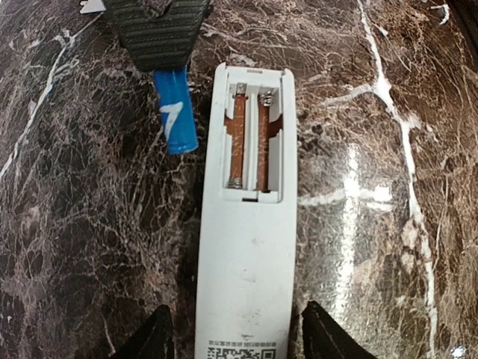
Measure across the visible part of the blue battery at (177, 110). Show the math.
Real size ≈ 1.0 cm
Edges: (160, 113), (192, 108)
Size in pixels = sqrt((192 - 160)^2 + (113 - 108)^2) = 32 px
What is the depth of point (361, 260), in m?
0.106
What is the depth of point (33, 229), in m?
0.114
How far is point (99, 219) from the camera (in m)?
0.114
